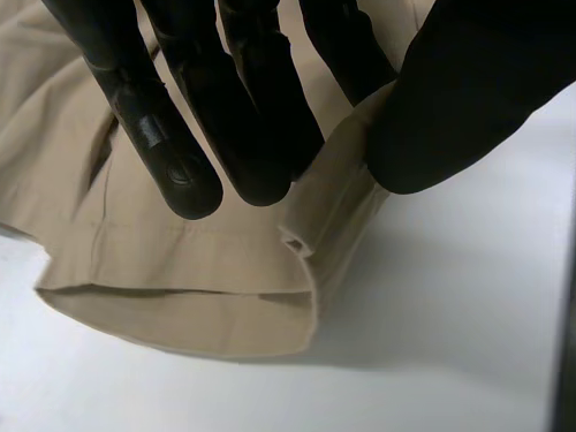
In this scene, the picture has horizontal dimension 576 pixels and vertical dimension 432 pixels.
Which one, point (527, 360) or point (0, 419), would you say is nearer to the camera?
point (527, 360)

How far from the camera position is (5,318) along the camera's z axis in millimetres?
342

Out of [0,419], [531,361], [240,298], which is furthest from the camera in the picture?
[0,419]

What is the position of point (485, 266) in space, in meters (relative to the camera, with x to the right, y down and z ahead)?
(0.091, 0.023, 0.204)

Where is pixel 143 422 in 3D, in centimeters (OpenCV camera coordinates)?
(-8.1, 11.6, 25.8)

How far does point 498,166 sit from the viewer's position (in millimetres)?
216

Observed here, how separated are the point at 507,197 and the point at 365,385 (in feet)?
0.365

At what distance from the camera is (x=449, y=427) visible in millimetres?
188

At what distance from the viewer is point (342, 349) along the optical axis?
221mm

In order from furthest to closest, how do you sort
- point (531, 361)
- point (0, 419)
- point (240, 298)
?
1. point (0, 419)
2. point (240, 298)
3. point (531, 361)

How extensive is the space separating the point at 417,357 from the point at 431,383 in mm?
12

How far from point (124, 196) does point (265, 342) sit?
5.83 inches

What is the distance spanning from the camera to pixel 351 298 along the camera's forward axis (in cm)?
22.8

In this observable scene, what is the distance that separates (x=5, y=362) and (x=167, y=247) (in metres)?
0.155

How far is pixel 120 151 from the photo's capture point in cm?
33.1

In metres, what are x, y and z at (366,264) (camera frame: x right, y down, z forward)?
(0.041, 0.025, 0.230)

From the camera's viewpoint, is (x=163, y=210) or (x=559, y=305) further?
(x=163, y=210)

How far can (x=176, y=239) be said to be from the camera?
0.281m

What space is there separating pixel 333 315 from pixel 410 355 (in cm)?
4.3

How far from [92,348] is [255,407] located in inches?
4.89

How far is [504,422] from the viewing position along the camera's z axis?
0.588ft

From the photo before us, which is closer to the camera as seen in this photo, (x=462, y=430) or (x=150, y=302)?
(x=462, y=430)

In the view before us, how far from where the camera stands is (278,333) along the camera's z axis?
0.762 feet
